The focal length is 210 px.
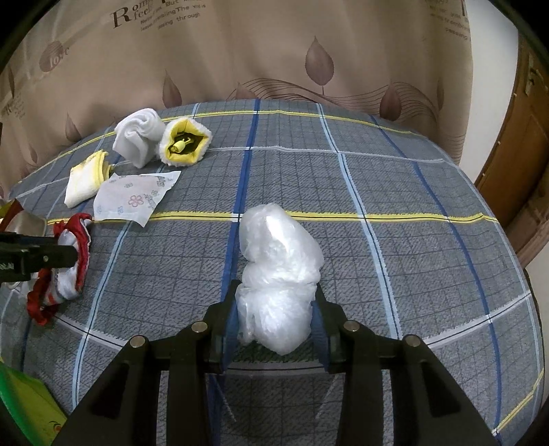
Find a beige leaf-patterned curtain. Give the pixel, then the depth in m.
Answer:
(275, 55), 0.261 m

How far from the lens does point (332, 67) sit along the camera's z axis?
27.5cm

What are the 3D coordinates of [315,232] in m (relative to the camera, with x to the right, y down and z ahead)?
(0.032, -0.001, 0.157)

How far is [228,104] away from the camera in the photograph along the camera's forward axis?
305mm

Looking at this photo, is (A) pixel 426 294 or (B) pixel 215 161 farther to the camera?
(B) pixel 215 161

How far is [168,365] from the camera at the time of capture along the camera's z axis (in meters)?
0.062

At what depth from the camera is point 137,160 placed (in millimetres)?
205

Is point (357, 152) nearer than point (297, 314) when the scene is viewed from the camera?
No

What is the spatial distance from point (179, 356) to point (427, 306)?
0.495 feet

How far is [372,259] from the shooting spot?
0.141m

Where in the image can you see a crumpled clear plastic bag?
(278, 271)

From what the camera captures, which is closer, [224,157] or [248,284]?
[248,284]

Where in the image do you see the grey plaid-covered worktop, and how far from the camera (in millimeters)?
[395,192], 188 millimeters

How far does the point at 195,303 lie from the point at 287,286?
62mm

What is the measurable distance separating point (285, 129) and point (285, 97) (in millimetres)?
117

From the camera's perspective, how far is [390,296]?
12.2 centimetres

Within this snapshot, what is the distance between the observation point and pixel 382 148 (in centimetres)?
24.9

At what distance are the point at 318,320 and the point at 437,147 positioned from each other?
377 mm

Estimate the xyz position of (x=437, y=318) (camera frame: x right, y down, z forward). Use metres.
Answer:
(0.115, 0.060, 0.105)

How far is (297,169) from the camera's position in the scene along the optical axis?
0.682 ft
